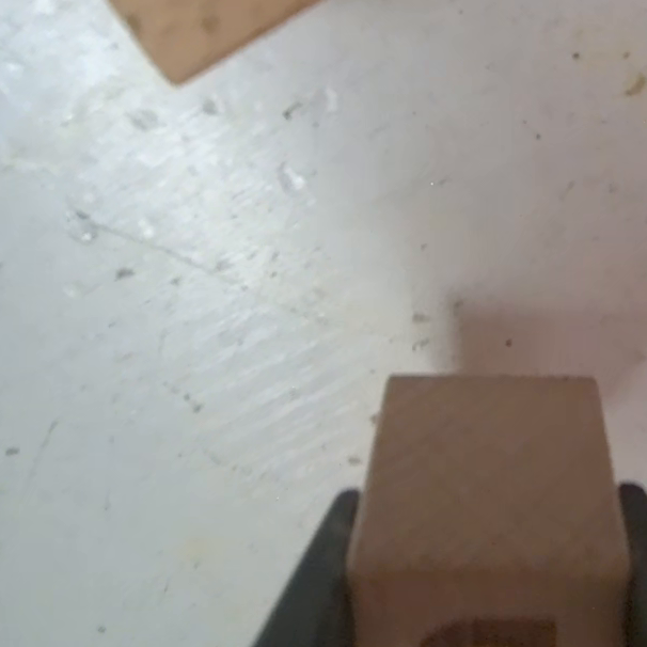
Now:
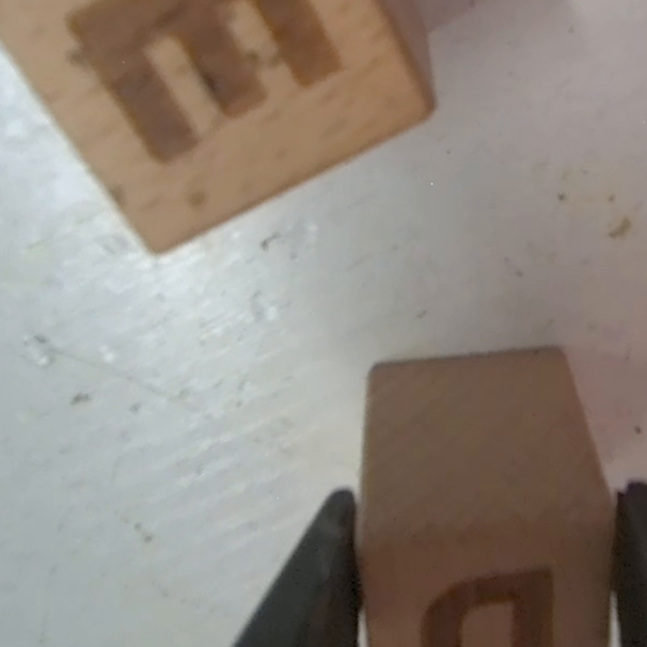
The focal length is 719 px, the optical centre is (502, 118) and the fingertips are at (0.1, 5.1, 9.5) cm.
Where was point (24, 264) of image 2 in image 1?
[60, 142]
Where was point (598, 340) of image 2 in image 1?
[618, 201]
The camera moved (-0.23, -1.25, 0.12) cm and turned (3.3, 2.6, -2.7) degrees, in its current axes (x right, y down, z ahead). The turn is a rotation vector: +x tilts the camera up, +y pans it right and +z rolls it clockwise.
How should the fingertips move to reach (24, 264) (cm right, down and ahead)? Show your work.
Match in image 1: (60, 142)
Lens distortion: small
With the camera's turn undone = (60, 142) rotated by (-3.3, -2.6, 2.7) degrees = (11, 163)
Parallax in y = 163 − 264 = -101 px
Pixels from centre = 163 − 118 = 45 px
Depth = (focal length × move down − pixels from centre × move ahead) / parallax = (719 × (-1.25) − 45 × 0.12) / (-101) = (-898.75 − 5.4) / (-101) = -904.15 / (-101) = 9.0 cm
Right of the camera = (x − centre x) × depth / focal length = (24 − 502) × 9.0 / 719 = -6.0 cm
Down from the camera = (y − centre y) × depth / focal length = (264 − 118) × 9.0 / 719 = 1.8 cm
Offset = (right, down, depth) − fingertips = (-6.0, 1.8, 9.0) − (0.1, 5.1, 9.5) = (-6.1, -3.3, -0.5) cm
If I closed now, would that point be between the fingertips? no
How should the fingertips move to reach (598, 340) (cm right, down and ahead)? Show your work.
Match in image 1: (618, 201)
Lens distortion: small, but non-square pixels can throw off triangulation
Depth ≈ 11.0 cm
Right of the camera ≈ 1.5 cm
Down from the camera ≈ 3.2 cm
Offset = (right, down, depth) − fingertips = (1.5, 3.2, 11.0) − (0.1, 5.1, 9.5) = (1.4, -1.9, 1.5) cm
If I closed now, would that point be between the fingertips? no
